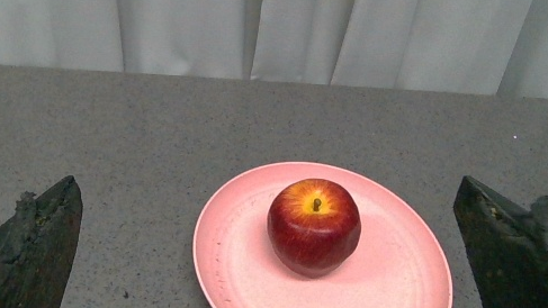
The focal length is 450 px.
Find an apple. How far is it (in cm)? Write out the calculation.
Pixel: (314, 217)
Endpoints: (293, 183), (335, 268)
Size in the image = sqrt((335 - 293)**2 + (268 - 183)**2) = 95 px
Physical size ~ 7.8 cm
Distance from the camera = focal length * physical size / size in the image = 450 * 7.8 / 95 = 36.9 cm
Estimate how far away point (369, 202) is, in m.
0.468
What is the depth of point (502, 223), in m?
0.083
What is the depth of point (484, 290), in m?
0.091
